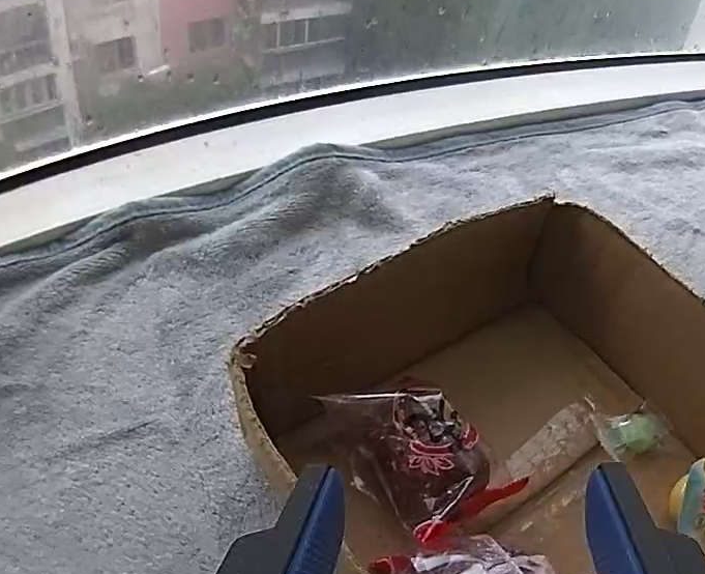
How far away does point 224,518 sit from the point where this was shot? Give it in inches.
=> 9.1 inches
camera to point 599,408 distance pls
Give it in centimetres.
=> 26.5 centimetres
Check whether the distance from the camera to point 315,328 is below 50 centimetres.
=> Yes
